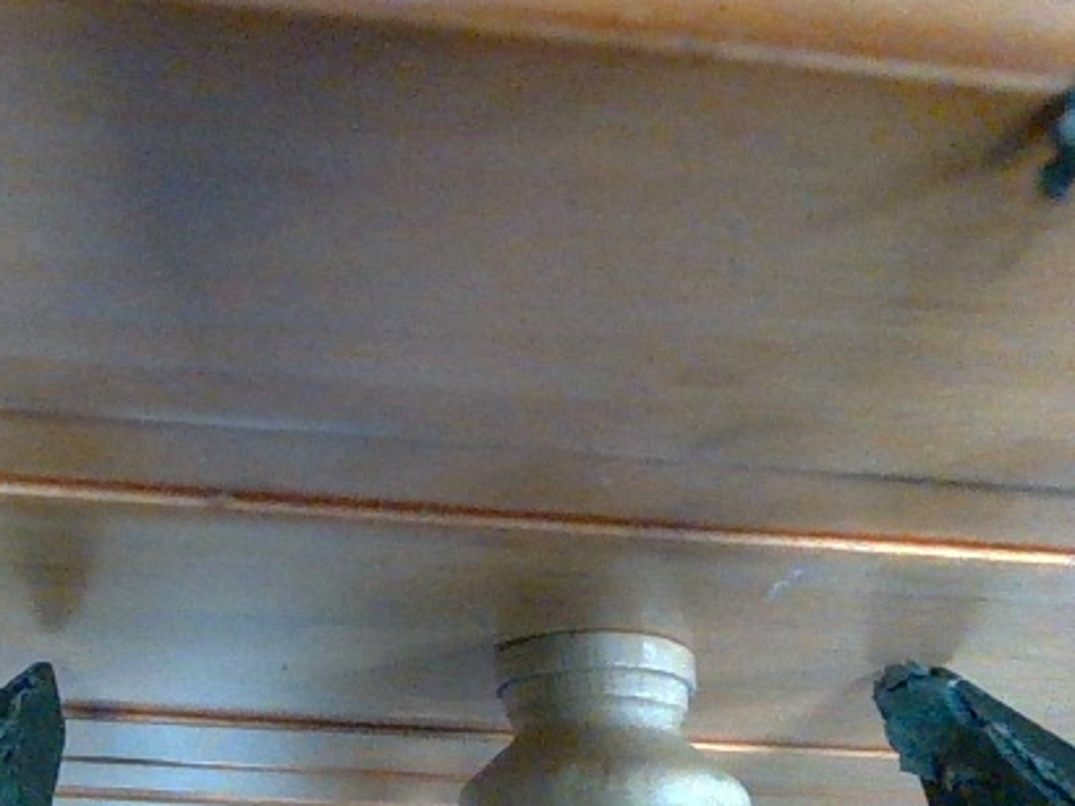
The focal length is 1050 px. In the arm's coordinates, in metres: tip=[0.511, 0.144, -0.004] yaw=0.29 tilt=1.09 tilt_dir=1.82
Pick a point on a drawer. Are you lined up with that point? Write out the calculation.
Drawer: at (202, 569)
Spot straight below the gripper: (468, 686)
Error right in the picture ≈ -0.024 m
Error up in the picture ≈ 0.001 m
Picture right, in the arm's axes = (cos(yaw), sin(yaw)) = (cos(0.29), sin(0.29)) = (0.958, 0.286)
Picture up, in the arm's axes = (-sin(yaw), cos(yaw)) = (-0.286, 0.958)
Move = error right × picture right + error up × picture up = -0.024 × (0.958, 0.286) + 0.001 × (-0.286, 0.958) = (-0.023, -0.006) m
New position = tip + move = (0.511, 0.144) + (-0.023, -0.006) = (0.488, 0.138) m
Length of the move = √((-0.023)² + (-0.006)²) = 0.024 m
Lined up (within 0.02 m)? 0.024 ≥ 0.02, so no
